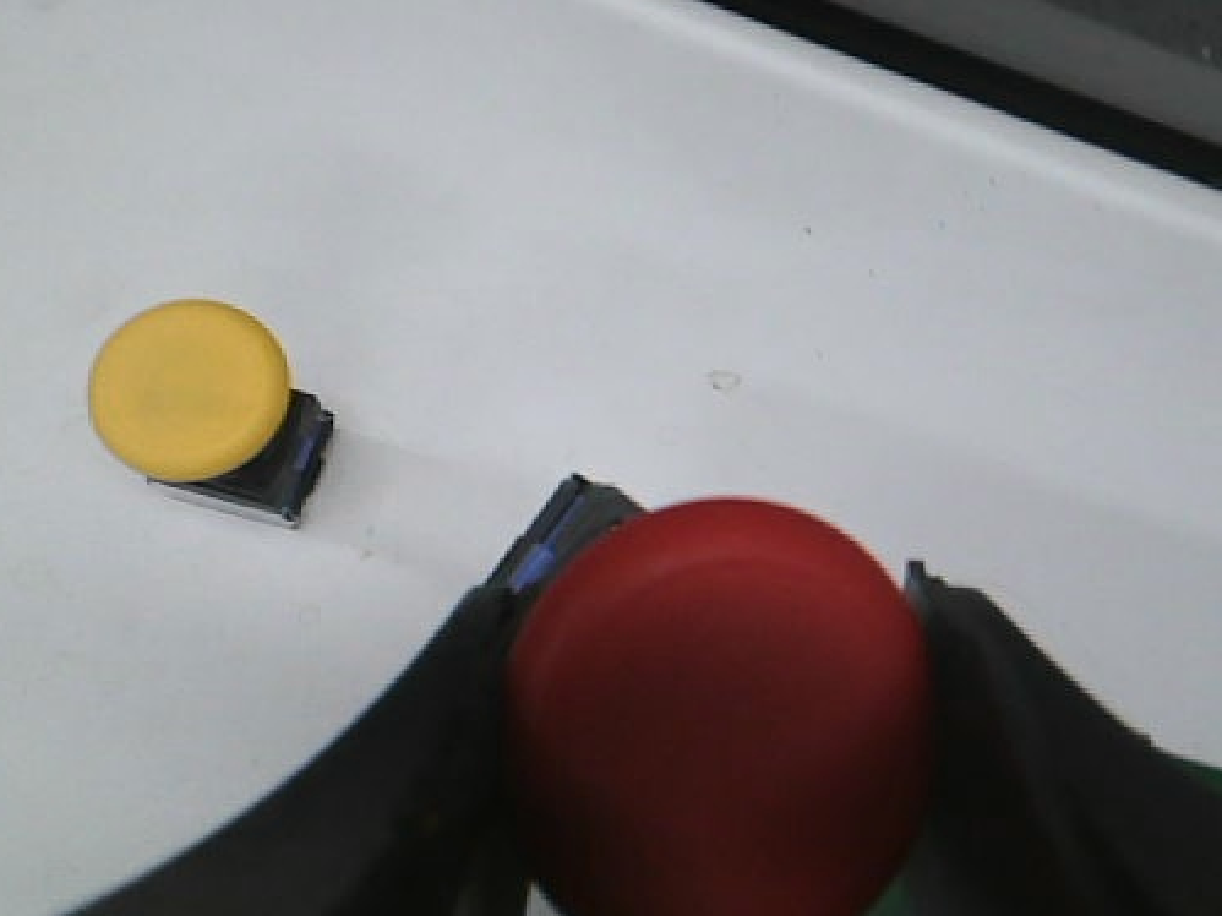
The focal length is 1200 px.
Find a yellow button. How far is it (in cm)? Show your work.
Location: (187, 395)
Edges: (120, 458), (257, 321)
Apparent span = √((257 − 120)² + (458 − 321)²) = 194 px
Real span ≈ 3.7 cm
Depth = focal length × real span ÷ apparent span = 1200 × 3.7 ÷ 194 = 22.9 cm
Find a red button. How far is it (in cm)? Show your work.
Location: (721, 679)
Edges: (510, 735), (926, 735)
Apparent span = 926 − 510 = 416 px
Real span ≈ 3.6 cm
Depth = focal length × real span ÷ apparent span = 1200 × 3.6 ÷ 416 = 10.4 cm
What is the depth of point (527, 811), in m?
0.102
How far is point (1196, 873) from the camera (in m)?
0.072
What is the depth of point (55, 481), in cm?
30.2
